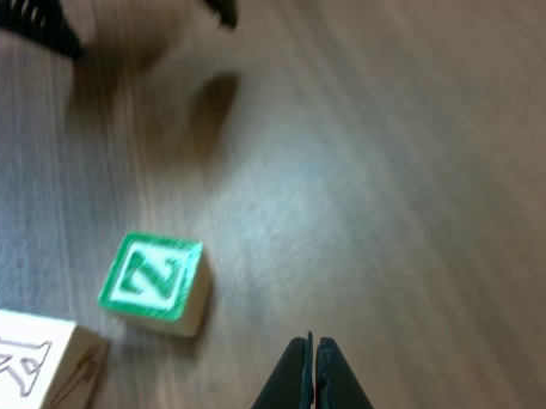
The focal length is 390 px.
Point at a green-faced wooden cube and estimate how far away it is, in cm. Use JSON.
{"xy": [154, 293], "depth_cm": 13.7}
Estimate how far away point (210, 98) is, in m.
0.22
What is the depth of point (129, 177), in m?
0.19
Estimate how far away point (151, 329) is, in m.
0.16
